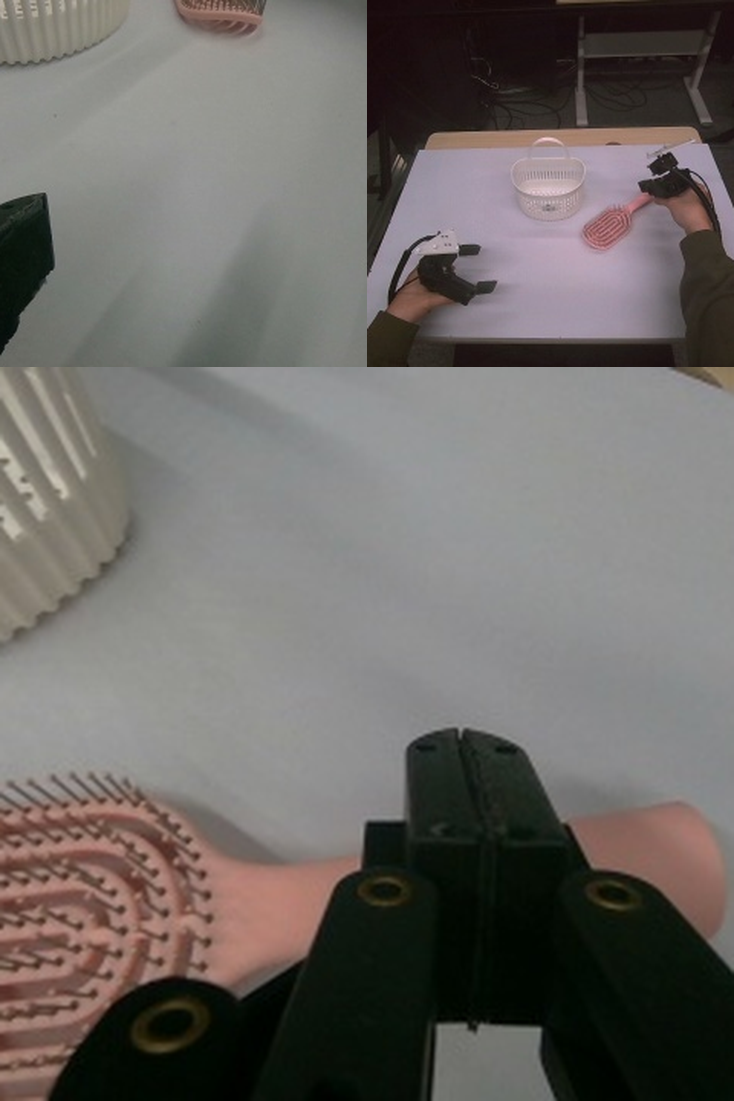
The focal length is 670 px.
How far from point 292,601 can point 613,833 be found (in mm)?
113

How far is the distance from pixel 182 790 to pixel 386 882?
11.0 centimetres

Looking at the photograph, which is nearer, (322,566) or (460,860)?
(460,860)

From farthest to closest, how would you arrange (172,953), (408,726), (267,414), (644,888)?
1. (267,414)
2. (408,726)
3. (172,953)
4. (644,888)

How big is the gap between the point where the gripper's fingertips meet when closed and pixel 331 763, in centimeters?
6.7

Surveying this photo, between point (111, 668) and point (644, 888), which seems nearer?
point (644, 888)

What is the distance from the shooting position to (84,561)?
0.188 metres

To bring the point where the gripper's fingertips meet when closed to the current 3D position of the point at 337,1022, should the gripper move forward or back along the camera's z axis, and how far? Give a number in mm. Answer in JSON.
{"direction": "back", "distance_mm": 57}

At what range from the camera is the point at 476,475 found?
214mm

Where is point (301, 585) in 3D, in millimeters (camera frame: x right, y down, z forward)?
(-19, -44, 199)

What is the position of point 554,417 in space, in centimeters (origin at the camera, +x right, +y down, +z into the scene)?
(6.4, -10.8, 22.3)

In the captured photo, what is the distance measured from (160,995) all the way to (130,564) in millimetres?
171

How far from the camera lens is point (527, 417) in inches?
8.82

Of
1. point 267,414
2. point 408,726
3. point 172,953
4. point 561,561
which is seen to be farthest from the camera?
point 267,414

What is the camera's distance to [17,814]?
168 mm

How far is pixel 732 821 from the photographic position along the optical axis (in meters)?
0.162

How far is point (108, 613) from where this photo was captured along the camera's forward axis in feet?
0.648

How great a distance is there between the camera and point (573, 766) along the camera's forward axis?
17.1 cm

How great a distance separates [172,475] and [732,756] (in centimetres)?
19.0

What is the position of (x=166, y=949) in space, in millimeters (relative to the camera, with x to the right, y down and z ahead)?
(-42, 46, 142)

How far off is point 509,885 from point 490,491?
166 mm

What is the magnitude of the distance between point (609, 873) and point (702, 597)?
14.7cm

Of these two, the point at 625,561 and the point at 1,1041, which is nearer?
the point at 1,1041

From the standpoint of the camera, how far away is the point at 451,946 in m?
0.079

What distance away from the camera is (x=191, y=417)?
0.760 feet

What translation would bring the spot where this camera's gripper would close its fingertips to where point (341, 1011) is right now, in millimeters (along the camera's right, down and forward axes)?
(-16, 17, -55)

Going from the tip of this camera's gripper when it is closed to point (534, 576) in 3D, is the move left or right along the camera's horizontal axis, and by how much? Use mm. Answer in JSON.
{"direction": "right", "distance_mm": 37}
